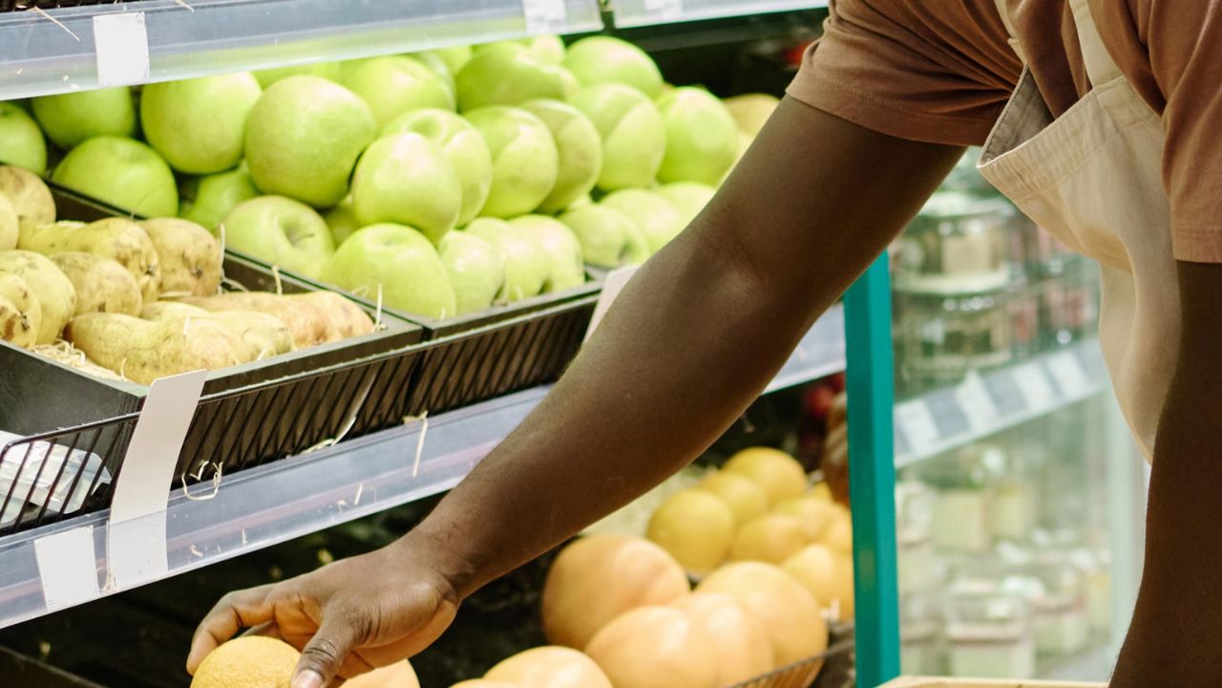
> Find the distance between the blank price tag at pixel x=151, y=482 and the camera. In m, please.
1.10 m
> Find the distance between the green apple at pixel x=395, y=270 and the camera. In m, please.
1.33 m
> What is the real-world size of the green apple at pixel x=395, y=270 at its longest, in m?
0.08 m
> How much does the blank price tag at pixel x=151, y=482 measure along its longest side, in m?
0.11 m
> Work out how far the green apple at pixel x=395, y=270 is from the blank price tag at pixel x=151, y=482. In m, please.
0.28 m
